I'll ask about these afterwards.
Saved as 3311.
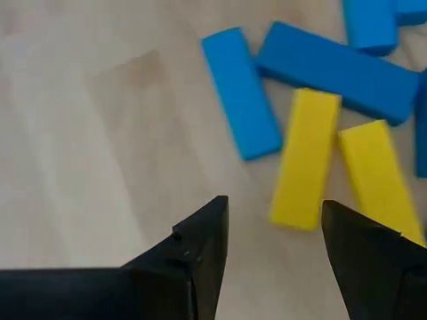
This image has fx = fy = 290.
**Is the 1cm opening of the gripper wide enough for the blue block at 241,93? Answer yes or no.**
no

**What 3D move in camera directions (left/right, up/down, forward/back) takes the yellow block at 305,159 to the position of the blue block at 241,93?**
left 3.4cm; up 3.6cm; forward 0.6cm

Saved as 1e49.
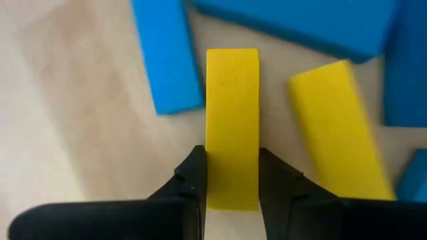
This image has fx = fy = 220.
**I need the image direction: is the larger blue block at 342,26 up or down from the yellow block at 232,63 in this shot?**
up

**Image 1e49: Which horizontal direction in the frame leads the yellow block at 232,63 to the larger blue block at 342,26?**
right

